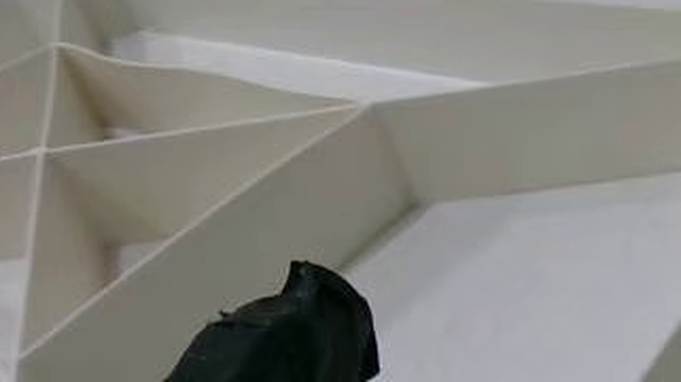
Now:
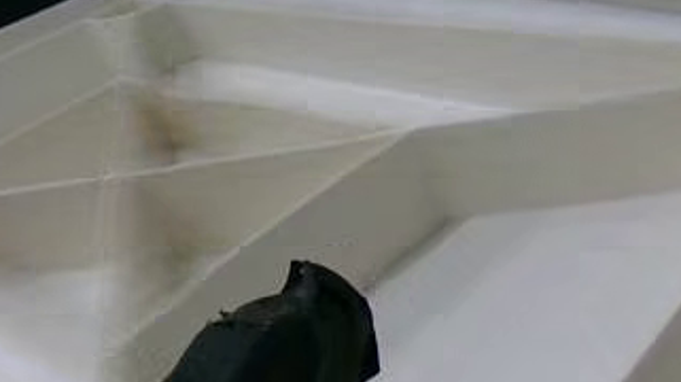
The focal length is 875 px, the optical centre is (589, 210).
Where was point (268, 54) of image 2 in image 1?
[217, 21]
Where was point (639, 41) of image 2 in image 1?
[625, 9]
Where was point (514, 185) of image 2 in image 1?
[490, 166]
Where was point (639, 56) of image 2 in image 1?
[625, 25]
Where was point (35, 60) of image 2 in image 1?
out of view
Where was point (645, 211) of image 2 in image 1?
[635, 194]
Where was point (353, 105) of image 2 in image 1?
[310, 76]
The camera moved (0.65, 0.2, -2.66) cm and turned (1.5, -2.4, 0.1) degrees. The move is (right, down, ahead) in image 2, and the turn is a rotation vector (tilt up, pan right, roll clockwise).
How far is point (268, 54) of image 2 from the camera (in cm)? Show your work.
In image 1: (217, 21)
Lens distortion: small
Without the rotation = (217, 21) rotated by (-1.5, 2.4, -0.1) degrees = (261, 48)
Shift in x = 261 − 268 = -7 px, too small to triangulate
Estimated depth ≈ 45.7 cm
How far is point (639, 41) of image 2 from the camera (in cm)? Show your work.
In image 1: (625, 9)
Lens distortion: small
Without the rotation = (625, 9) rotated by (-1.5, 2.4, -0.1) degrees = (661, 32)
Shift in x = 661 − 639 = 22 px
Pixels from centre = 661 − 589 = 72 px
Depth = (focal length × move right − pixels from centre × move ahead) / shift = (875 × 0.65 − 72 × (-2.66)) / 22 = (568.75 − (-191.52)) / 22 = 760.27 / 22 = 34.6 cm
